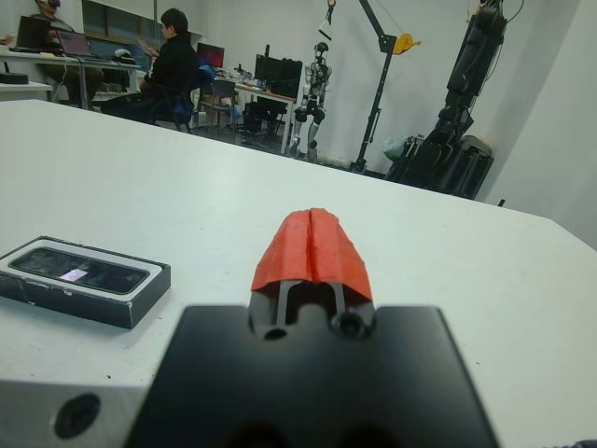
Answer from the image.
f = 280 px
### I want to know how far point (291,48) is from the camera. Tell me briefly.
Roughly 9.8 feet from the viewpoint.

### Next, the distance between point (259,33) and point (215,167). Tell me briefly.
roughly 10.9 feet

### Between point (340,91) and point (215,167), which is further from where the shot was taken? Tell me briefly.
Looks like point (340,91).

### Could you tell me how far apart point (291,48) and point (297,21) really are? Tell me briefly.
About 0.8 feet.

